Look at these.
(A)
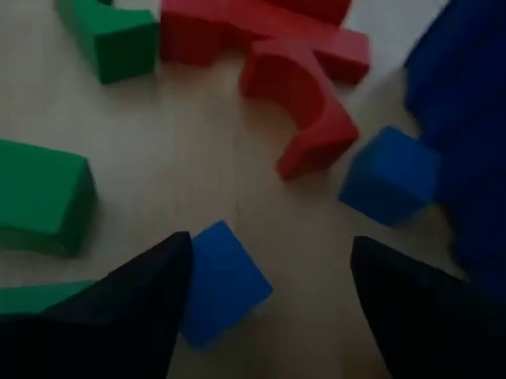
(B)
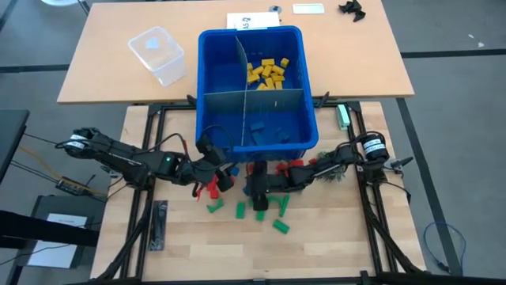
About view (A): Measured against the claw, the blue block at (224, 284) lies left.
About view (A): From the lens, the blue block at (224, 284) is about 4 inches away.
